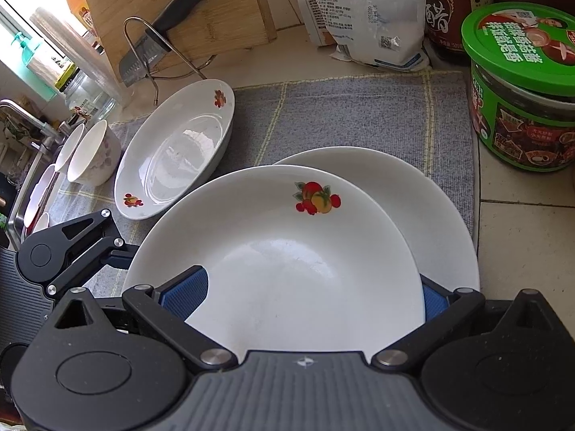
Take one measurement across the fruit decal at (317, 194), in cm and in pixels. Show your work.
Physical span ≈ 1.6 cm
Opposite edges: (317, 182), (317, 212)
Span in pixels = 212 - 182 = 30 px
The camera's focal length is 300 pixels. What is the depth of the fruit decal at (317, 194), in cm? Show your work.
Distance = focal length * physical span / span in pixels = 300 * 1.6 / 30 = 16.0 cm
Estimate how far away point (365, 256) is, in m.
0.14
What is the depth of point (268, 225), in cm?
17.0
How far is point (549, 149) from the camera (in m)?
0.13
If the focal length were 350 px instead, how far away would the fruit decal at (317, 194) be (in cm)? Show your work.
Distance = focal length * physical span / span in pixels = 350 * 1.6 / 30 = 18.7 cm
